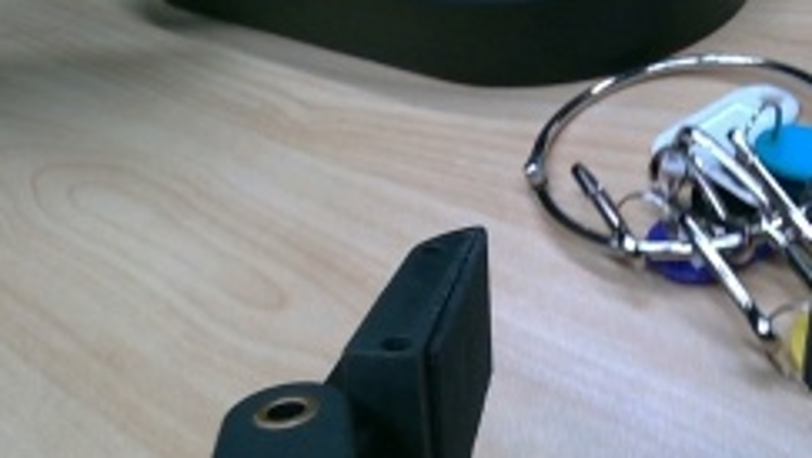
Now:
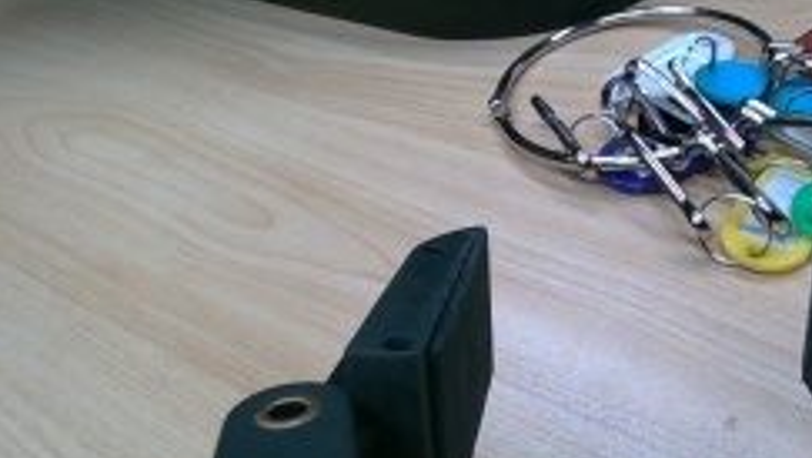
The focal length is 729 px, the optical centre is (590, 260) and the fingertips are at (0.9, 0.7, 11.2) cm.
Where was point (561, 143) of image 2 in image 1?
[605, 223]
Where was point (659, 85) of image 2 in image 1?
[718, 159]
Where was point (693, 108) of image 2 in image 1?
[756, 187]
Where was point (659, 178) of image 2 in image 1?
[719, 276]
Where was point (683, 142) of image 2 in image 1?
[745, 229]
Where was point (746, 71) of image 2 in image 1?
out of view
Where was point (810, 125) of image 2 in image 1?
out of view
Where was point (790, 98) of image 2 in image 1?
out of view
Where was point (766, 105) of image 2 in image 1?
out of view
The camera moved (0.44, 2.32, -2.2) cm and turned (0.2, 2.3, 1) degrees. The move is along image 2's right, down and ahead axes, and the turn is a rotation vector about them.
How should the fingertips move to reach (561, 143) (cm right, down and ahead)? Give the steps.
Same point in image 1: (605, 223)
Lens distortion: small
With the camera's turn undone = (605, 223) rotated by (-0.2, -2.3, -1) degrees = (575, 226)
Disparity in y = 226 − 143 = 83 px
Pixels from centre = 226 − 260 = -34 px
Depth = (focal length × move down − pixels from centre × move ahead) / disparity = (729 × 2.32 − (-34) × (-2.2)) / 83 = (1691.28 − 74.8) / 83 = 1616.48 / 83 = 19.5 cm
Right of the camera = (x − centre x) × depth / focal length = (561 − 590) × 19.5 / 729 = -0.8 cm
Down from the camera = (y − centre y) × depth / focal length = (143 − 260) × 19.5 / 729 = -3.1 cm
From the fingertips = (right, down, depth) − fingertips = (-0.8, -3.1, 19.5) − (0.9, 0.7, 11.2) = (-1.7, -3.8, 8.3) cm
Between the fingers? no
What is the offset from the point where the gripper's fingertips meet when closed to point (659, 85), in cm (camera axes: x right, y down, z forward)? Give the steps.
Same point in image 1: (718, 159)
Lens distortion: small
With the camera's turn undone = (718, 159) rotated by (-0.2, -2.3, -1) degrees = (686, 160)
Disparity in y = 160 − 85 = 75 px
Pixels from centre = 160 − 260 = -100 px
Depth = (focal length × move down − pixels from centre × move ahead) / disparity = (729 × 2.32 − (-100) × (-2.2)) / 75 = (1691.28 − 220) / 75 = 1471.28 / 75 = 19.6 cm
Right of the camera = (x − centre x) × depth / focal length = (659 − 590) × 19.6 / 729 = 1.9 cm
Down from the camera = (y − centre y) × depth / focal length = (85 − 260) × 19.6 / 729 = -4.7 cm
From the fingertips = (right, down, depth) − fingertips = (1.9, -4.7, 19.6) − (0.9, 0.7, 11.2) = (1.0, -5.4, 8.4) cm
Between the fingers? no
